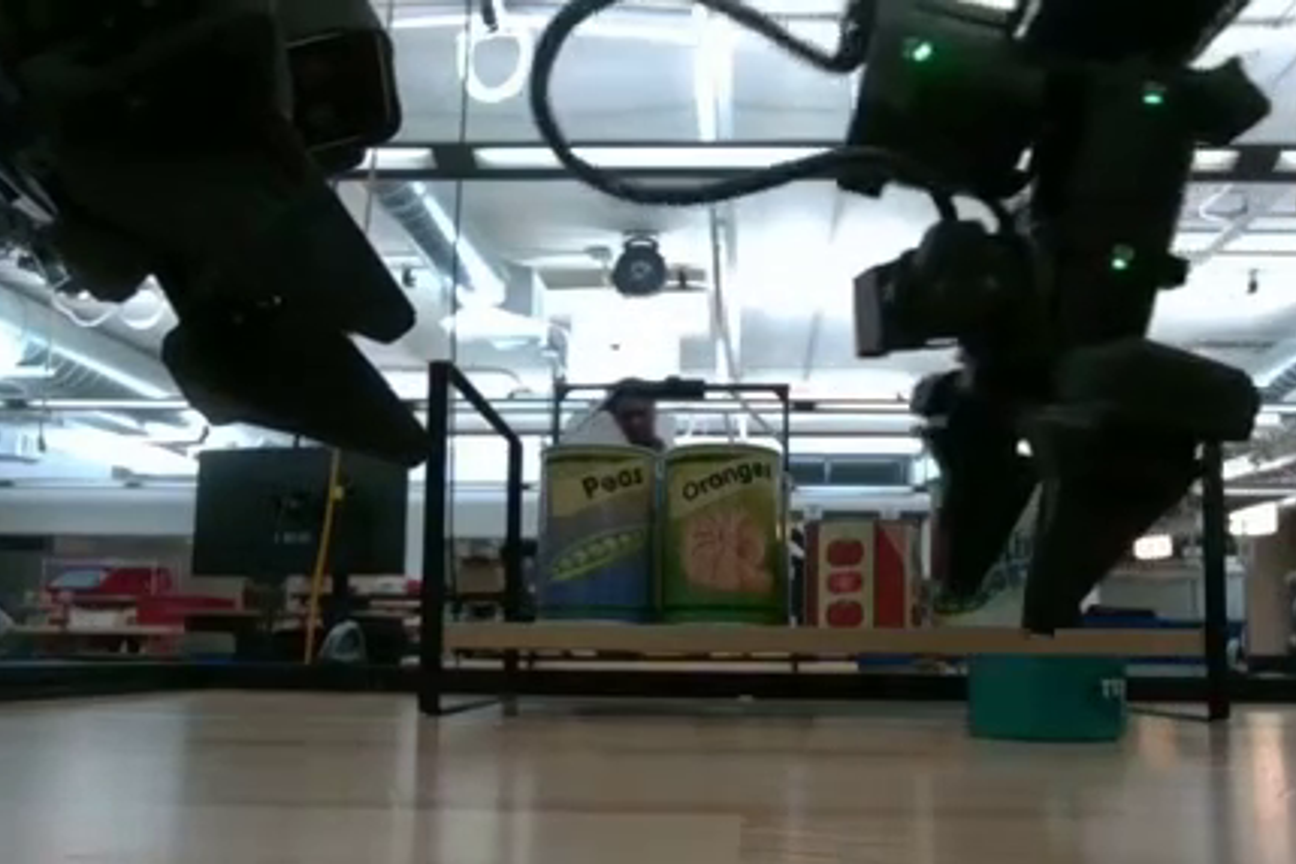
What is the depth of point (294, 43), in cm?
28.0
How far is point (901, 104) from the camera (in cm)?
35.3
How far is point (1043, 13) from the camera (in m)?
0.357
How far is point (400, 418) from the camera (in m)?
0.307
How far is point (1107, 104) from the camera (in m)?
0.350
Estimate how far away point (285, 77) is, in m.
0.241
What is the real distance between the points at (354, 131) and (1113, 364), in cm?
24.9
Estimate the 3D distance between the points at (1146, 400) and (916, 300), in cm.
8.4
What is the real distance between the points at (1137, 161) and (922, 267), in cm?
9.3
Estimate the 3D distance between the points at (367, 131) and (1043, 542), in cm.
26.2
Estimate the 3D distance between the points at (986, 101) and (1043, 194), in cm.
4.0
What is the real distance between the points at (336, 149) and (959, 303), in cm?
21.0
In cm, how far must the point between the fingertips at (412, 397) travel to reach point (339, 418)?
4.6
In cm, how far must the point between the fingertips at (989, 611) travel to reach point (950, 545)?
4.6
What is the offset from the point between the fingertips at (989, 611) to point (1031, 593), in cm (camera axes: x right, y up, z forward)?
0.2, 1.0, -4.9
